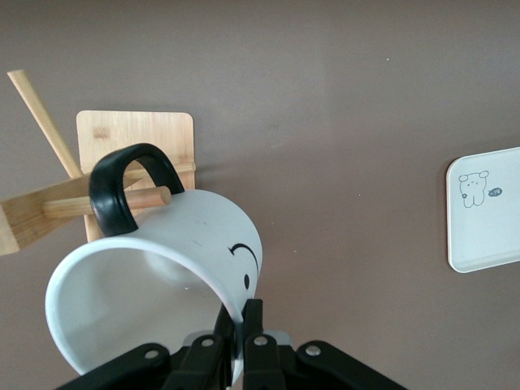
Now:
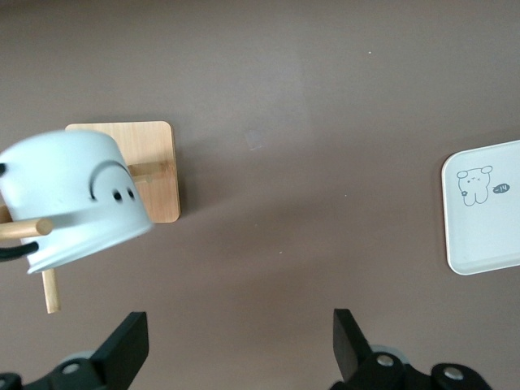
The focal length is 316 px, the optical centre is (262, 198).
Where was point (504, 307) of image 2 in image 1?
[493, 303]
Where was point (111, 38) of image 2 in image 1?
[134, 23]
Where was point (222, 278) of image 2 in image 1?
hidden
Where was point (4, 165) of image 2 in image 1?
moved
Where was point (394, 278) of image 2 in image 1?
[400, 276]
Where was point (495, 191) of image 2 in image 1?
[490, 194]
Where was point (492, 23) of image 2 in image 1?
[493, 41]
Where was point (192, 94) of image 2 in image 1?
[216, 87]
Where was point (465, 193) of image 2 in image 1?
[465, 196]
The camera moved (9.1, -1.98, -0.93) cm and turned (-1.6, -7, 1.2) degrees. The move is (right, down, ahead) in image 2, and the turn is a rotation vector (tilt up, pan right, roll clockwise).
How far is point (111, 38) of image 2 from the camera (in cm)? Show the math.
Match in image 1: (134, 23)
Lens distortion: small
Corrected for the turn = (134, 23) rotated by (1.6, 7, -1.2) degrees = (172, 21)
Shift in x = 172 − 111 = 61 px
Pixels from centre = 172 − 262 = -90 px
Depth = (focal length × move right − pixels from centre × move ahead) / shift = (316 × 9.1 − (-90) × (-0.93)) / 61 = (2875.6 − 83.7) / 61 = 2791.9 / 61 = 45.8 cm
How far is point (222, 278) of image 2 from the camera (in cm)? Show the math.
Match in image 1: hidden, so can't triangulate
Depth ≈ 54.3 cm
